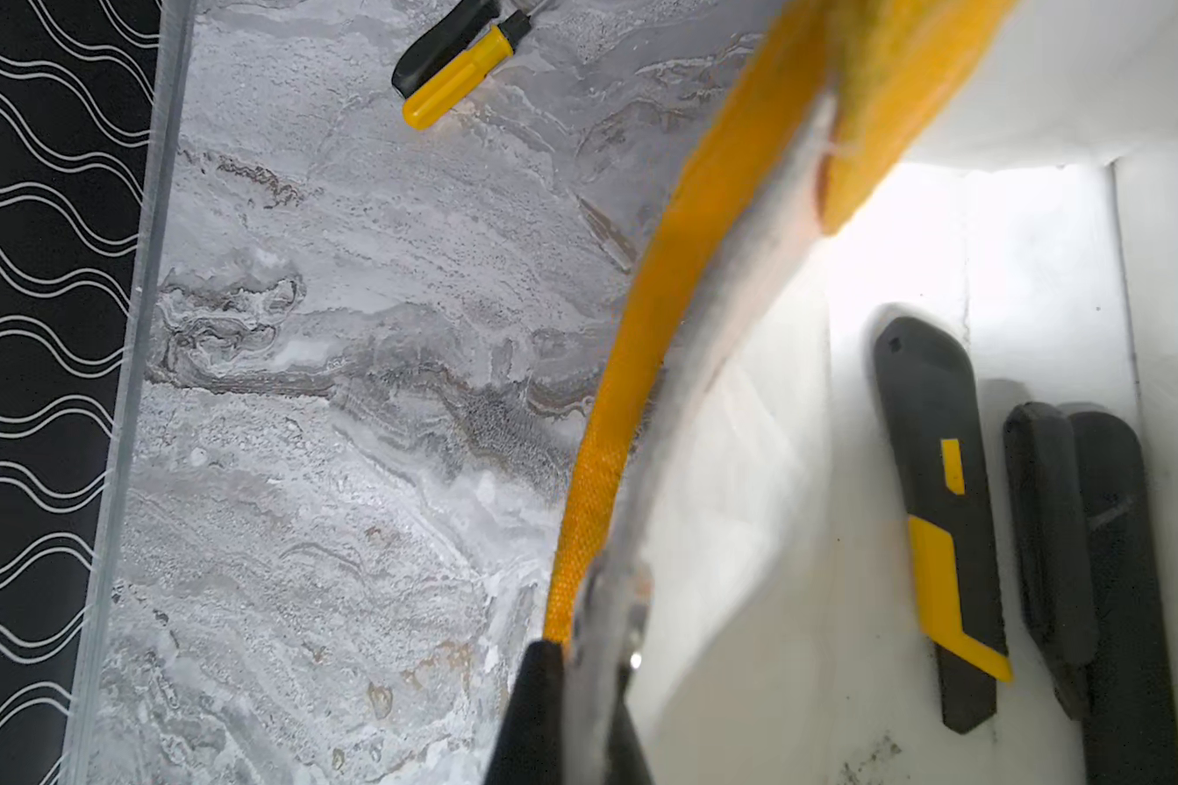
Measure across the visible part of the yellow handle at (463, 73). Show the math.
Physical size ≈ 7.4 cm
Edge pixels: (407, 123), (505, 37)
Apparent size = √((505 - 407)² + (123 - 37)²) = 130 px
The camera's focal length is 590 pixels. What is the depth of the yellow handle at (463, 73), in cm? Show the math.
Distance from the camera = focal length · physical size / apparent size = 590 · 7.4 / 130 = 33.6 cm
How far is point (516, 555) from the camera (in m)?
0.295
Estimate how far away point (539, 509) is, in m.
0.297
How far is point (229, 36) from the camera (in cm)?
41.9
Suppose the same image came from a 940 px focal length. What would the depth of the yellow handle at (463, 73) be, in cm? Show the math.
Distance from the camera = focal length · physical size / apparent size = 940 · 7.4 / 130 = 53.5 cm
